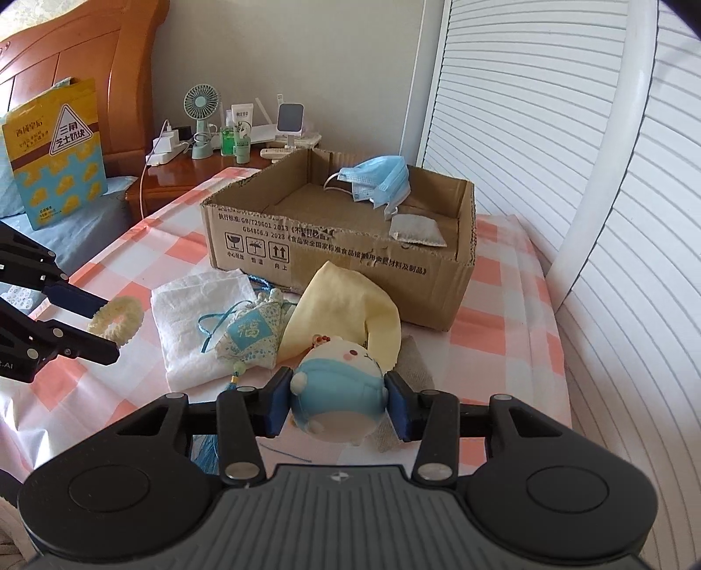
Operator: Farther one, the round blue-and-white plush toy seen at [339, 393] or the green fan seen at [200, 103]?
Robot: The green fan.
Operator: Is the round blue-and-white plush toy seen at [339, 393] more than 21 millimetres wide, edge to edge?
Robot: Yes.
Operator: What's the as-the-crow-flies distance from the green fan seen at [200, 103] to the round blue-and-white plush toy seen at [339, 393]? A rough figure will do.
Robot: Around 887 millimetres.
